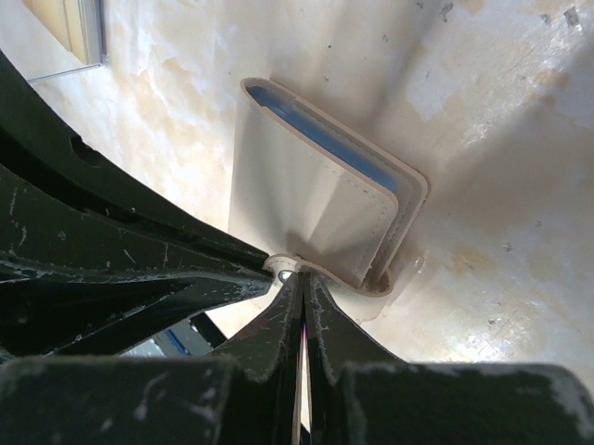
1. How far back from the lens is the spot at pixel 459,381?
The spot at pixel 459,381 lies at roughly 3.2 centimetres from the camera.
2. If I'm looking through this camera, how far away is the spot at pixel 493,192?
Seen from the camera, the spot at pixel 493,192 lies at a depth of 11.1 centimetres.
3. Distance of the spot at pixel 493,192 relative to the spot at pixel 459,381?
The spot at pixel 459,381 and the spot at pixel 493,192 sit about 9.2 centimetres from each other.
4. What's the camera depth reading for the spot at pixel 355,342?
The spot at pixel 355,342 lies at roughly 8.4 centimetres from the camera.
5. When you look at this picture and think about how far things are from the camera, which would you say is nearer, the spot at pixel 213,156 or the spot at pixel 495,57?
Of the spot at pixel 213,156 and the spot at pixel 495,57, nearest the camera position is the spot at pixel 495,57.
6. What is the distance between the camera and the spot at pixel 458,95?
The distance from the camera to the spot at pixel 458,95 is 10.5 centimetres.
7. How far back from the lens is the spot at pixel 329,324?
The distance from the camera to the spot at pixel 329,324 is 9.4 centimetres.
8. Distance between the spot at pixel 355,342 and the spot at pixel 213,156 please
The estimated distance from the spot at pixel 213,156 to the spot at pixel 355,342 is 14.5 centimetres.
